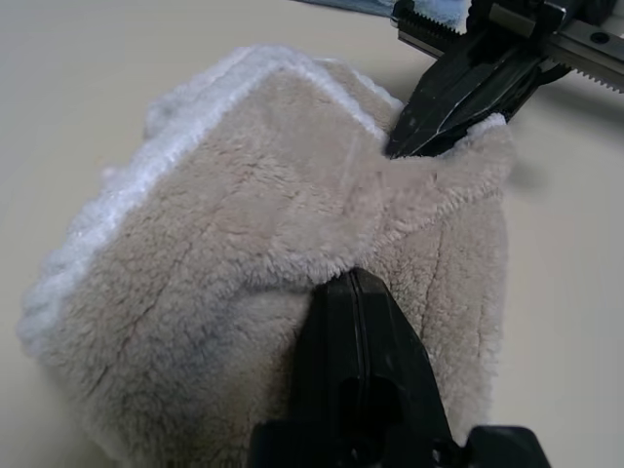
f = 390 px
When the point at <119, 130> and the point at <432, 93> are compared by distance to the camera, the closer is the point at <432, 93>.
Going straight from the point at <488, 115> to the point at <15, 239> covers 8.3 inches.
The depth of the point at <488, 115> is 6.9 inches.
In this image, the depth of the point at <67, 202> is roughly 6.7 inches.
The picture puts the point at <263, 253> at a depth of 6.2 inches.
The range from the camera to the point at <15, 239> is 6.1 inches.
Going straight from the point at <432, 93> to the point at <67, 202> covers 6.8 inches.
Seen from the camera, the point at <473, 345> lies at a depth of 6.0 inches.
